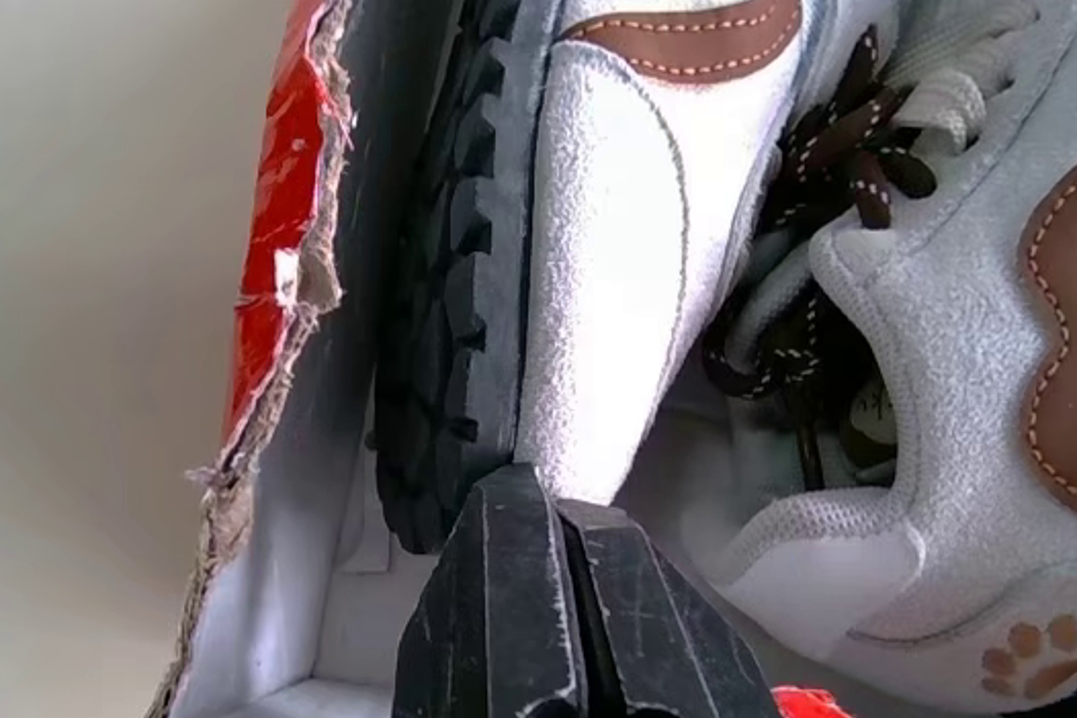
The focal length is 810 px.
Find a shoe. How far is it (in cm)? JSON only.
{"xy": [611, 117], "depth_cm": 10.2}
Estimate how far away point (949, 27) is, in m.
0.129
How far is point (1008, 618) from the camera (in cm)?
10.5
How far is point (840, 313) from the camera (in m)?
0.119
